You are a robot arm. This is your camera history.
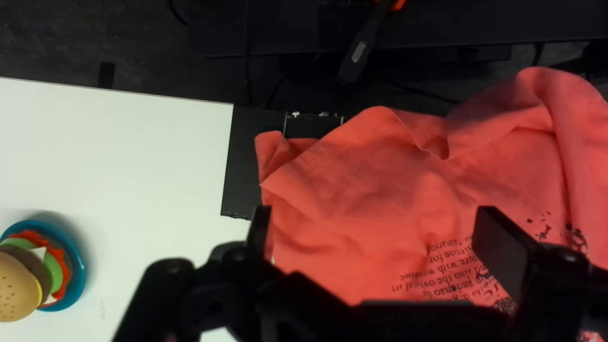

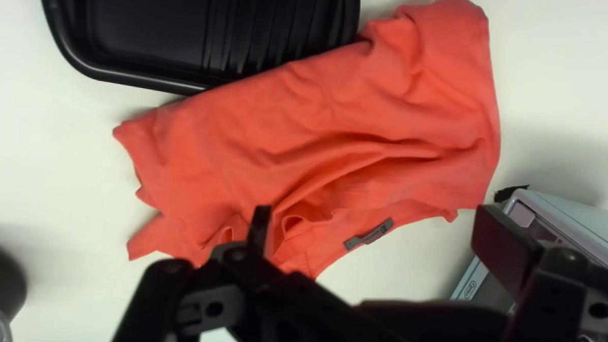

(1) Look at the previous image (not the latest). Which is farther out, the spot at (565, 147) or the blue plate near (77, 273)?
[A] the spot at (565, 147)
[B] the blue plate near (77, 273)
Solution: [B] the blue plate near (77, 273)
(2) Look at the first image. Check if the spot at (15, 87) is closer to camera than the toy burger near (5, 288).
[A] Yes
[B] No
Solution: [B] No
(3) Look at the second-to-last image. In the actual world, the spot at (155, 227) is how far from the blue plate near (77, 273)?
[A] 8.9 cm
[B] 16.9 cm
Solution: [A] 8.9 cm
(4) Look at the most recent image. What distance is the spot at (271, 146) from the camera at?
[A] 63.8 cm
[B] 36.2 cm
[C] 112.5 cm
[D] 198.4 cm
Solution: [B] 36.2 cm
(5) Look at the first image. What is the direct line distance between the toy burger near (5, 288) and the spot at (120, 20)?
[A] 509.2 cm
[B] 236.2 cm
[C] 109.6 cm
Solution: [C] 109.6 cm
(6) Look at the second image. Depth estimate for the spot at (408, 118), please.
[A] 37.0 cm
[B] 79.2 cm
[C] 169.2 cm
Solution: [A] 37.0 cm
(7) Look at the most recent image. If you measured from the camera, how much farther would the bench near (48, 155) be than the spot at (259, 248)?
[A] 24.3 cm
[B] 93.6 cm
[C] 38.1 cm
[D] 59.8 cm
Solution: [A] 24.3 cm
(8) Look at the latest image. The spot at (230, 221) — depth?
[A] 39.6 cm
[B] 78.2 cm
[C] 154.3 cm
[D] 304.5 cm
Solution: [A] 39.6 cm
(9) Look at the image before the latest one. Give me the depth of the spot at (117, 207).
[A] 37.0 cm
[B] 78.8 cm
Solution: [A] 37.0 cm
